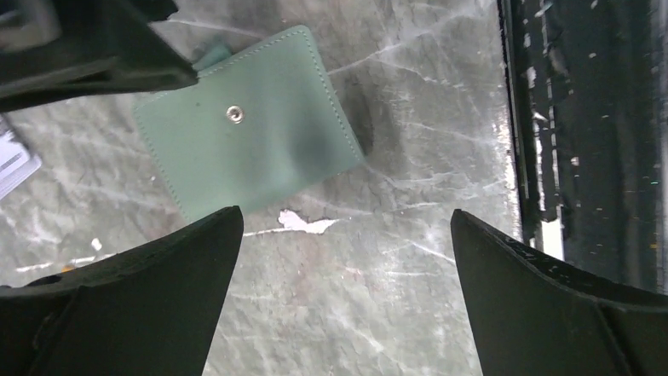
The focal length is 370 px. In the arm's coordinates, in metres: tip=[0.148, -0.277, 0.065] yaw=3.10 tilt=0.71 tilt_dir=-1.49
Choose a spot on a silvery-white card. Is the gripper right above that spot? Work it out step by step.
Silvery-white card: at (19, 159)
Where the gripper would land: (360, 186)
Offset right in the image: about -0.202 m
Offset up in the image: about 0.012 m
Image right, in the arm's axes = (cos(yaw), sin(yaw)) = (cos(3.10), sin(3.10)) = (-0.999, 0.042)
Image up, in the arm's axes = (-sin(yaw), cos(yaw)) = (-0.042, -0.999)
Move = offset right * image right + offset up * image up = -0.202 * (-0.999, 0.042) + 0.012 * (-0.042, -0.999) = (0.201, -0.020) m
Goal = tip + move = (0.148, -0.277) + (0.201, -0.020) = (0.349, -0.297) m
Distance to move = sqrt(0.201^2 + (-0.020)^2) = 0.202 m
Lined up (within 0.02 m)? 0.202 >= 0.02, so no
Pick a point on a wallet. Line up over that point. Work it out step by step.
Wallet: at (247, 133)
Where the gripper would land: (360, 186)
Offset right in the image: about -0.063 m
Offset up in the image: about 0.028 m
Image right, in the arm's axes = (cos(yaw), sin(yaw)) = (cos(3.10), sin(3.10)) = (-0.999, 0.042)
Image up, in the arm's axes = (-sin(yaw), cos(yaw)) = (-0.042, -0.999)
Move = offset right * image right + offset up * image up = -0.063 * (-0.999, 0.042) + 0.028 * (-0.042, -0.999) = (0.062, -0.031) m
Goal = tip + move = (0.148, -0.277) + (0.062, -0.031) = (0.210, -0.308) m
Distance to move = sqrt(0.062^2 + (-0.031)^2) = 0.069 m
Lined up already (within 0.02 m)? 0.069 >= 0.02, so no
